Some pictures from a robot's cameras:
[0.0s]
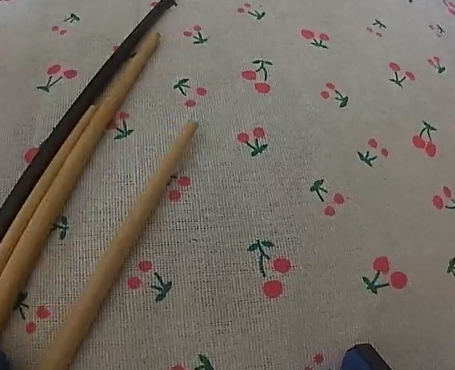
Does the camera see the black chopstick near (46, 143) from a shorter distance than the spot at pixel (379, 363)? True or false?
False
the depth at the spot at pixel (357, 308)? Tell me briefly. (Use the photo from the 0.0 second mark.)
Roughly 11.8 cm from the viewpoint.
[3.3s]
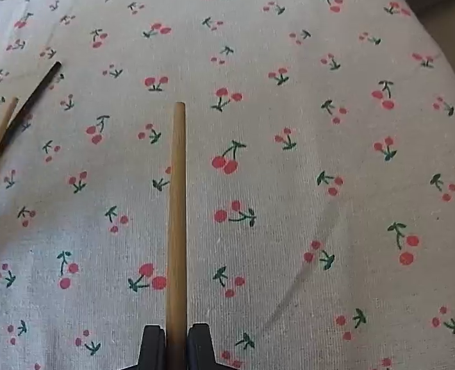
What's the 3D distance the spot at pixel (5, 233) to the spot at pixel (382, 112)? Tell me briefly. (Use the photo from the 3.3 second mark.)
Estimated: 20.1 cm.
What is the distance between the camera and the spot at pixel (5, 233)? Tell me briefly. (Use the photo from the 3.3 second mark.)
Roughly 18.3 cm.
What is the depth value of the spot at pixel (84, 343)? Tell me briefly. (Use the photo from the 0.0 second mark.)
I'd say 10.2 cm.
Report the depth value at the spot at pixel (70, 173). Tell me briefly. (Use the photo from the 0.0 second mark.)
Maybe 12.1 cm.
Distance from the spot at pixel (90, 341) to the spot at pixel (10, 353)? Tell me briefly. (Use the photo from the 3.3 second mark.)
They're about 4.5 cm apart.
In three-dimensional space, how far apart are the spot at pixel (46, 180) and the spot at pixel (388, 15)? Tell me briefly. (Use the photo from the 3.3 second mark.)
22.1 cm or so.
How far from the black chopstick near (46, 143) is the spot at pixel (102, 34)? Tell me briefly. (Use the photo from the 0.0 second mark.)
Estimated: 6.0 cm.
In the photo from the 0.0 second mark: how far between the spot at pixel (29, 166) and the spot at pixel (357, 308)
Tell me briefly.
Estimated: 11.8 cm.
